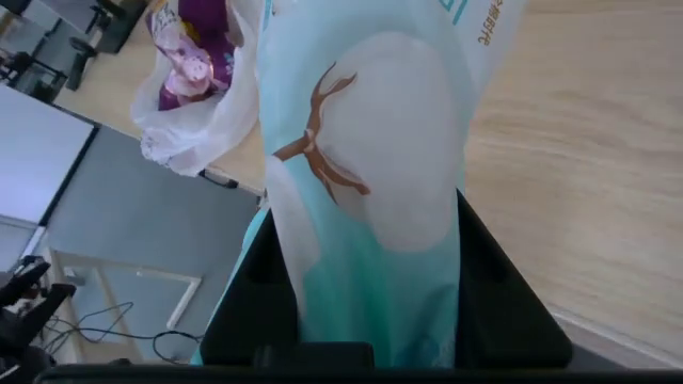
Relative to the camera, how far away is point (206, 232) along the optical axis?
6.432 ft

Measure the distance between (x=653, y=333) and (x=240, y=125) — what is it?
0.422 metres

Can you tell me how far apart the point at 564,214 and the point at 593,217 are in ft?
0.053

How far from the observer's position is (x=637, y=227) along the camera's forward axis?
0.208 metres

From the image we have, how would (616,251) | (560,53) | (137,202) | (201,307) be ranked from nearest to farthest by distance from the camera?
(616,251) < (560,53) < (201,307) < (137,202)

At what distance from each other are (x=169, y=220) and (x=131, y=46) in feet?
4.695

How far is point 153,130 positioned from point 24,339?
319 mm

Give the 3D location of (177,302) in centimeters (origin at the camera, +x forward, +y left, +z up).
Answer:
(183.7, 86.4, -58.0)

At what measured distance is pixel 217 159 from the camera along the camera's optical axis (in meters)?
0.487

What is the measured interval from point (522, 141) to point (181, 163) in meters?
0.443

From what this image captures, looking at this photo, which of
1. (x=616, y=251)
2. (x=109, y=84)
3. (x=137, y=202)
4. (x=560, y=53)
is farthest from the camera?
(x=137, y=202)

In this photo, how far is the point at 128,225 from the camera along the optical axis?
2.418m

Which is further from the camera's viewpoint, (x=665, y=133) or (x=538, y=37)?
(x=538, y=37)

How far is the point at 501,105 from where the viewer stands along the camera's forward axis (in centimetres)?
27.9

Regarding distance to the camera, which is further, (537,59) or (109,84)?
(109,84)

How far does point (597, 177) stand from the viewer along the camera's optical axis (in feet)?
0.744

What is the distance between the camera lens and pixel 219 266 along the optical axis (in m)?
1.792

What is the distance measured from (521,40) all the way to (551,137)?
9.7 centimetres

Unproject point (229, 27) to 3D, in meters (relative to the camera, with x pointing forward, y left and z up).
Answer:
(0.546, 0.175, 0.259)

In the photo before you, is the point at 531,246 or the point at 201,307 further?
the point at 201,307

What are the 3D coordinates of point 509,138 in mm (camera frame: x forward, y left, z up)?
(267, -128, 42)

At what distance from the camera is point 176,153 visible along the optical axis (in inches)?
19.03

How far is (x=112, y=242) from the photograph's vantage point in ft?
7.962
